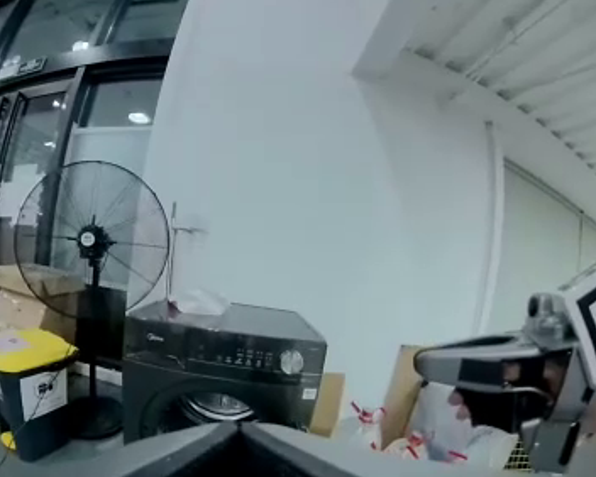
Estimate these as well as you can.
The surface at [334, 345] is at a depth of 1.46 m.
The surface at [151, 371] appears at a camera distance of 0.58 m.
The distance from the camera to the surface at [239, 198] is 1.45 m.
